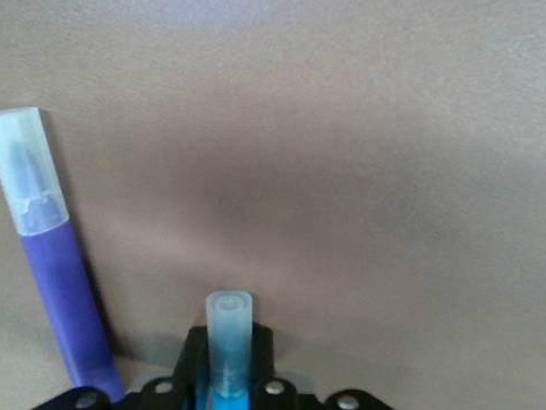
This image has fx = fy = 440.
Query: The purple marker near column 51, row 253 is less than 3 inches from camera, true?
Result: nope
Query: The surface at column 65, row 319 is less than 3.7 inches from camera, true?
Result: nope
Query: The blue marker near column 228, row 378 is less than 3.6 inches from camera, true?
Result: nope
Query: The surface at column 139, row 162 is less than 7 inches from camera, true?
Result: yep
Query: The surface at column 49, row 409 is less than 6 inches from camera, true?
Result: yep
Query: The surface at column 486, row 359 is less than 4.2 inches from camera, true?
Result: nope
